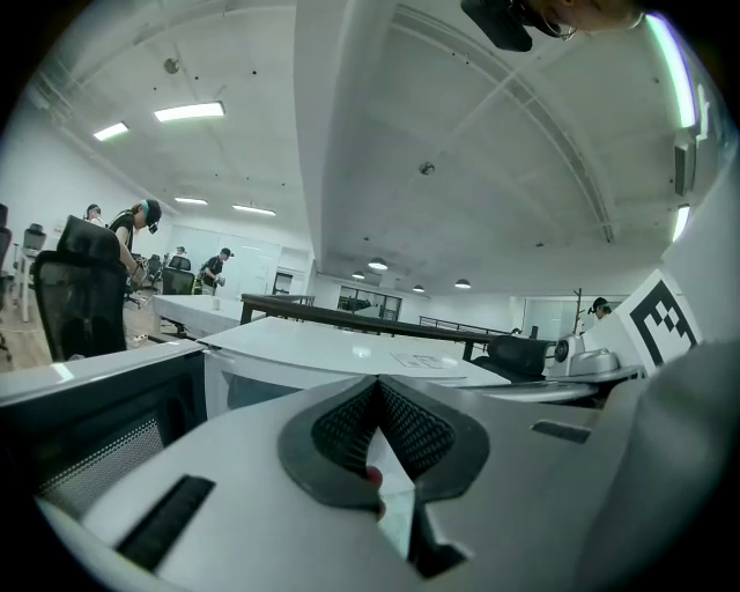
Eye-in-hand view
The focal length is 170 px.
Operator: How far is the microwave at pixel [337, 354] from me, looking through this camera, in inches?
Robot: 9.4
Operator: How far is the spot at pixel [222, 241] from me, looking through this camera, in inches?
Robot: 152.1
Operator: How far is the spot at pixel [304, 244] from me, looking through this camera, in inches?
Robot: 185.3
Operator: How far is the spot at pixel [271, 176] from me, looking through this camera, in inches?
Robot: 126.1
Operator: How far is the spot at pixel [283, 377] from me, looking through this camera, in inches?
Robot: 6.7
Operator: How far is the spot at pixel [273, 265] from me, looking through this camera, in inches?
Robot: 172.6
